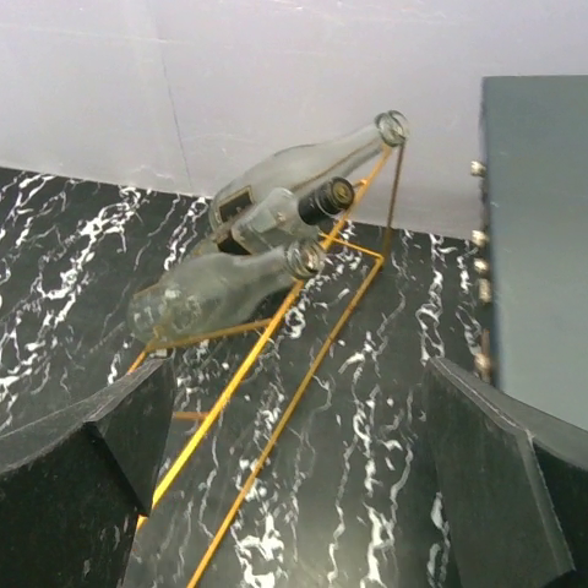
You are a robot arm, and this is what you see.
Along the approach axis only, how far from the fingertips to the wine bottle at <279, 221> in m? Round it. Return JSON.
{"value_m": 0.29}
